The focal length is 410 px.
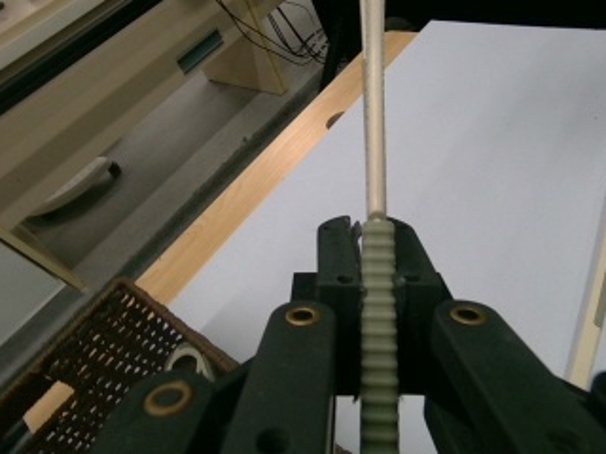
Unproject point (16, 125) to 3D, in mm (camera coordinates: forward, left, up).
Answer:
(1189, 810, 286)

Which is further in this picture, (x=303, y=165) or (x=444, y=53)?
(x=444, y=53)

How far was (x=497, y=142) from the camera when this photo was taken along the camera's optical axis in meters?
0.463

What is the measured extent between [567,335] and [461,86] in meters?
0.362

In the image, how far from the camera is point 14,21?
1.112 m

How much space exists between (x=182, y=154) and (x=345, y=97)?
4.212ft

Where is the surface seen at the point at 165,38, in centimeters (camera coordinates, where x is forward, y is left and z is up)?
(141.0, 46.5, 64.0)

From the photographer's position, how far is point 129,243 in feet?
5.023

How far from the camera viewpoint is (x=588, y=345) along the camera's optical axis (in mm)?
303

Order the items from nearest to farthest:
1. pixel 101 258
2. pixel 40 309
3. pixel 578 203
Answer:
pixel 578 203 < pixel 40 309 < pixel 101 258

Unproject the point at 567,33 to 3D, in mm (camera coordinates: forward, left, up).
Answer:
(540, -360, 265)

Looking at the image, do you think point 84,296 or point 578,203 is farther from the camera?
point 84,296

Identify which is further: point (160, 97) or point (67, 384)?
point (160, 97)

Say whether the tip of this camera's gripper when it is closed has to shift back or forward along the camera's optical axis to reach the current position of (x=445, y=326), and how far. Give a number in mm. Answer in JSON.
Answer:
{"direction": "back", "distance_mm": 43}

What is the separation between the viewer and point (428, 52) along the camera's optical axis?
0.622 meters

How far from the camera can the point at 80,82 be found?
1.269m

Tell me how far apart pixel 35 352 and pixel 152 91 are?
3.071 ft

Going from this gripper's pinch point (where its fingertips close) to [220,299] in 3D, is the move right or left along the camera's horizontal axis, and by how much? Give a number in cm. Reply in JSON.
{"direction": "left", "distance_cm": 10.4}

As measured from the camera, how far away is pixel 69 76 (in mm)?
1242

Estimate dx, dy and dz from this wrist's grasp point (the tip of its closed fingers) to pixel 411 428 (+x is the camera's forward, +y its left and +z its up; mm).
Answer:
(201, -70, -149)

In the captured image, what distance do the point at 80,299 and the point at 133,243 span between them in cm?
25.5

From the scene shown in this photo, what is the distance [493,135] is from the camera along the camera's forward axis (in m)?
0.472

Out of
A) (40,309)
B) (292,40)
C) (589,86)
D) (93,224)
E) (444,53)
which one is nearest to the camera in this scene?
(589,86)

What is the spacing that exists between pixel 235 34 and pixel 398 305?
67.76 inches

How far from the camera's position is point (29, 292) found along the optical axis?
4.311 ft

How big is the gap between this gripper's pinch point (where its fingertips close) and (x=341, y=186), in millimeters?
396

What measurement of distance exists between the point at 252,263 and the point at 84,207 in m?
1.571
